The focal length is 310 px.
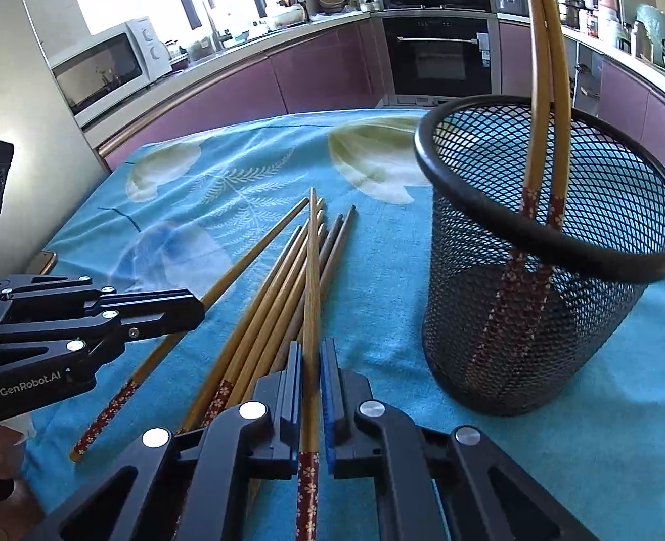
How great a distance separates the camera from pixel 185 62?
85.9 centimetres

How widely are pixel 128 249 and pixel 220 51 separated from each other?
1.464 metres

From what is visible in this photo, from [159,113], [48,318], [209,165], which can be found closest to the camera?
[48,318]

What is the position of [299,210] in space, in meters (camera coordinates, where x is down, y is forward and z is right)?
(-0.043, 0.221, -0.024)

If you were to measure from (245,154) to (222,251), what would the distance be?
0.130 metres

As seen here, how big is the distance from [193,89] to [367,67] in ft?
5.507

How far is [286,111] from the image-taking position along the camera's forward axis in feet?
3.565

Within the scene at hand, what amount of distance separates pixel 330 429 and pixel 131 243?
26.6 centimetres

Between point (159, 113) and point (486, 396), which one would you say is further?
point (159, 113)

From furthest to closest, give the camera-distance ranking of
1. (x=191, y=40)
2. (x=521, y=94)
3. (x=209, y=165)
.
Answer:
(x=521, y=94) → (x=191, y=40) → (x=209, y=165)

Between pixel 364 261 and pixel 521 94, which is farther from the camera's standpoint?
pixel 521 94

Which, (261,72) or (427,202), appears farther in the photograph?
(261,72)

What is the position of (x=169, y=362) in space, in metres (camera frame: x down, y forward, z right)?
(0.054, 0.156, -0.093)

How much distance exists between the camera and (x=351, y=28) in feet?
4.946

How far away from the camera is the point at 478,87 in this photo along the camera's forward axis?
5.894 ft

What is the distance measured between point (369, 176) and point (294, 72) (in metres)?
1.134

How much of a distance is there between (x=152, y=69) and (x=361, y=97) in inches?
57.25

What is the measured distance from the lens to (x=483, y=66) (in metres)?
1.650

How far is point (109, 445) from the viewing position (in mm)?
121

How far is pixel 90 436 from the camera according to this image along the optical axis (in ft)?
0.375

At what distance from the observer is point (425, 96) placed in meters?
2.038

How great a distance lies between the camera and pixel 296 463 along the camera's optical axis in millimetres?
68

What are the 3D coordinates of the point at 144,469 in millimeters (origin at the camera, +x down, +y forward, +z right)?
(45, 50, -41)
